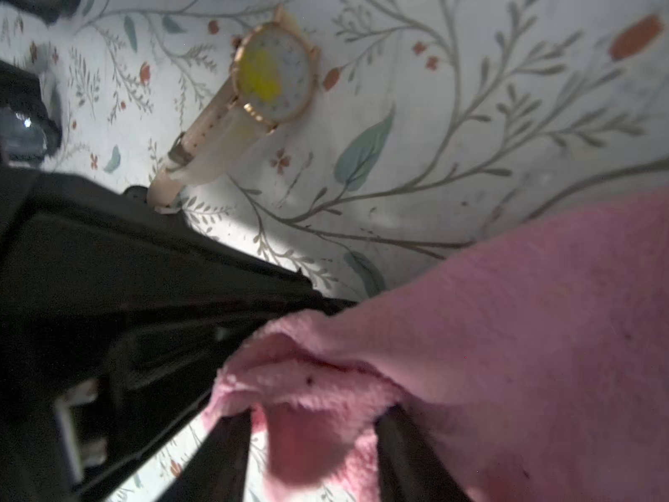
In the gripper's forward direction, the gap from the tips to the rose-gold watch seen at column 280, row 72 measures 6.1cm.
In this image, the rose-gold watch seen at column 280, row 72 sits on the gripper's left.
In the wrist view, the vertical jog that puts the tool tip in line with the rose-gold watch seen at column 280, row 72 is 9.5cm up.
